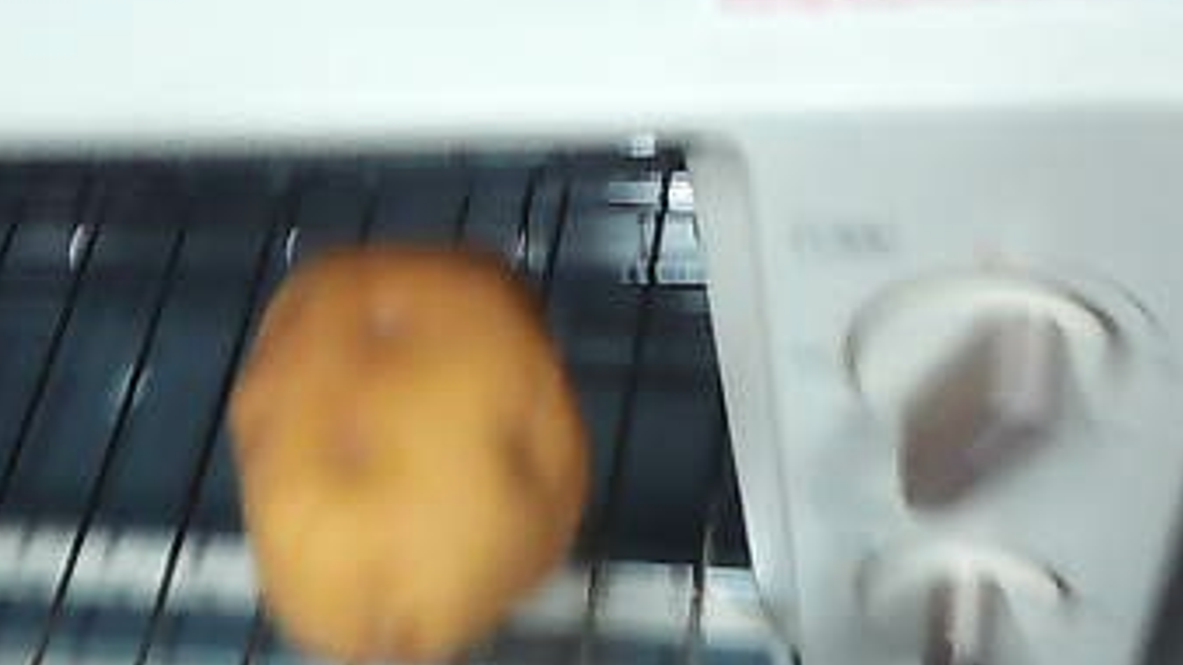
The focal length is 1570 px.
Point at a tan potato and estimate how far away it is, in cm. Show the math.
Position in the image: (404, 411)
Endpoints: (375, 247), (446, 658)
Apparent size = √((446 − 375)² + (658 − 247)²) = 417 px
True size ≈ 7.6 cm
Distance = focal length × true size ÷ apparent size = 1570 × 7.6 ÷ 417 = 28.6 cm
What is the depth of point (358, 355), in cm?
27.1
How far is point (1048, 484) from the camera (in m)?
0.26
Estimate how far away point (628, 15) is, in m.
0.21
